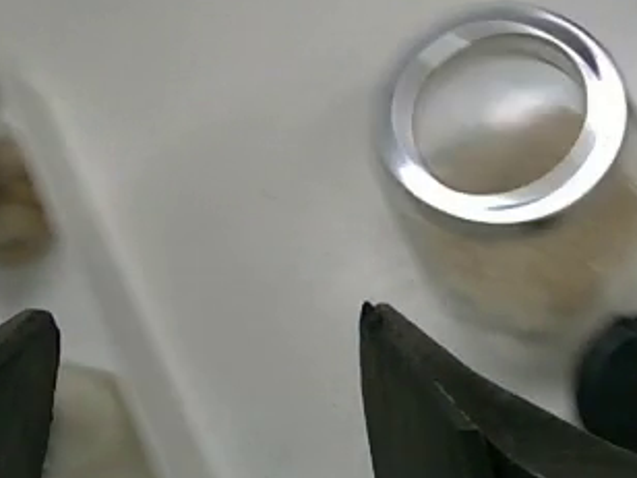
**Question:** I'd like to know which is nearer the camera: pixel column 346, row 116 or pixel column 598, row 121.
**Answer:** Pixel column 598, row 121.

**Question:** Estimate how far pixel column 553, row 309 lies from pixel column 418, row 472 in the physical scene. No need to be exact. Spell it out.
**Answer:** Twenty-one centimetres.

**Question:** Determine whether pixel column 418, row 472 is positioned at a distance of less than 20 centimetres from the camera. (Y/N)
**Answer:** Y.

**Question:** How much more distant than pixel column 447, row 112 is pixel column 553, row 309? No need to be exact. Spell it out.
**Answer:** Four centimetres.

**Question:** Depth to pixel column 315, row 369, please. No need to be exact. Spell it out.
**Answer:** Thirty-four centimetres.

**Question:** How far is pixel column 598, row 121 to pixel column 346, row 116? No need to be exact. Spell it out.
**Answer:** Fifteen centimetres.

